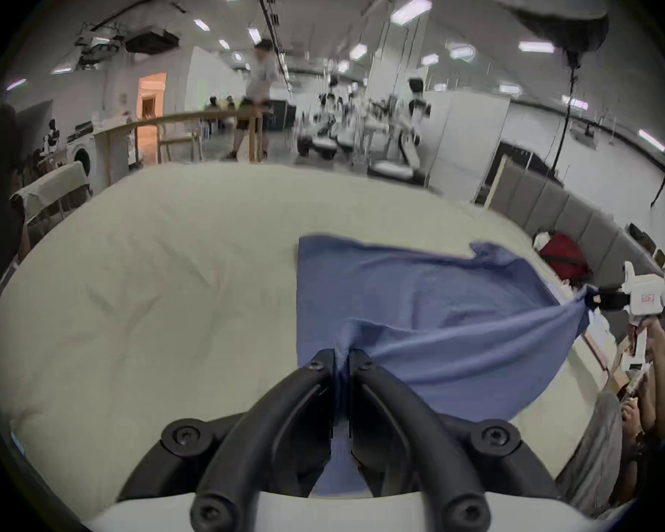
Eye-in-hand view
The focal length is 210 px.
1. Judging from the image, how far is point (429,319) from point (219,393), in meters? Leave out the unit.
0.247
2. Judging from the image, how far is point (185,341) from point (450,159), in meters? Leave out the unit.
3.437
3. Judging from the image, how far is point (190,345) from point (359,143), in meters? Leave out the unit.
4.689
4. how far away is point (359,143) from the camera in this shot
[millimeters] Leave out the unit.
3956
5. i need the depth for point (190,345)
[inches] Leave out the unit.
7.3
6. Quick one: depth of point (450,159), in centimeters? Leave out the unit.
252.7
